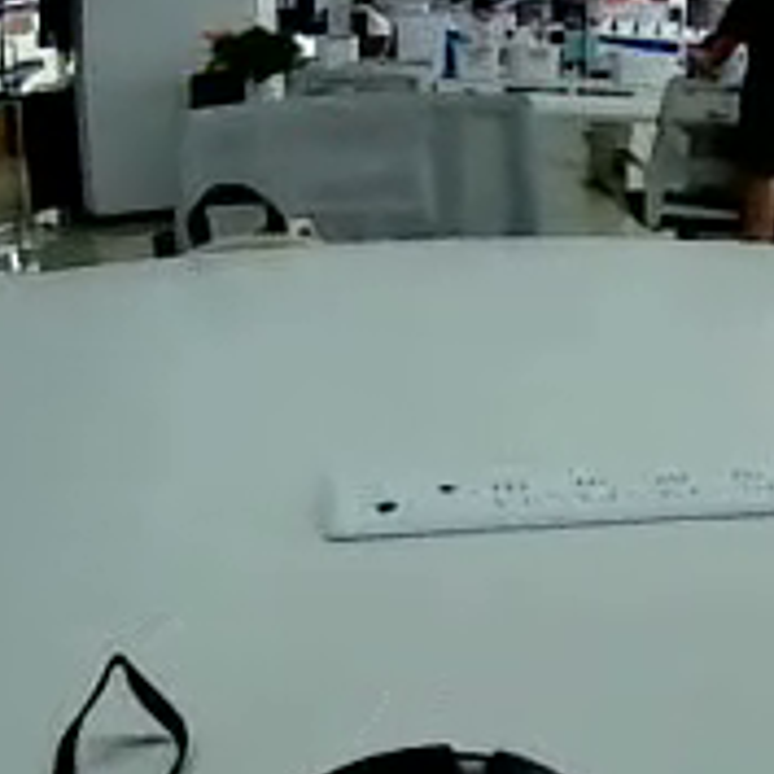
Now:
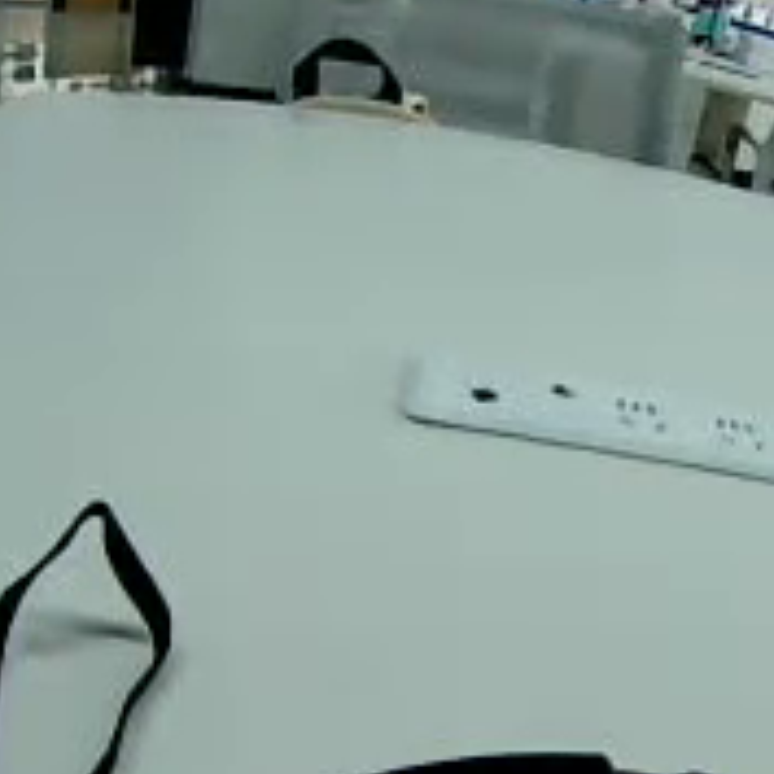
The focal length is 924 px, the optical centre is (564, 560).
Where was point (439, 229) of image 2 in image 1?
[335, 356]
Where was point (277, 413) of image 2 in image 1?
[231, 554]
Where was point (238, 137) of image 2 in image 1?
[139, 302]
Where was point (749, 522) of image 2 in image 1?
[605, 559]
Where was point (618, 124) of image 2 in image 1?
[486, 201]
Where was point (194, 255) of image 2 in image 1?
[138, 430]
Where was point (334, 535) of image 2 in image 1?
[289, 640]
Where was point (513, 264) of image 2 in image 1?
[401, 375]
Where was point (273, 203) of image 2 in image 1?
[193, 363]
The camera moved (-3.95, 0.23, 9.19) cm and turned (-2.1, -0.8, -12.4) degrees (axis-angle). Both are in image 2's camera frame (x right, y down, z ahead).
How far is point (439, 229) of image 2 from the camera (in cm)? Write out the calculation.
Same point in image 1: (335, 356)
Lens distortion: too large to triangulate
Depth ≈ 51.5 cm
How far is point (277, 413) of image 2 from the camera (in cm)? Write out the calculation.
Same point in image 1: (231, 554)
Lens distortion: too large to triangulate
Depth ≈ 30.6 cm
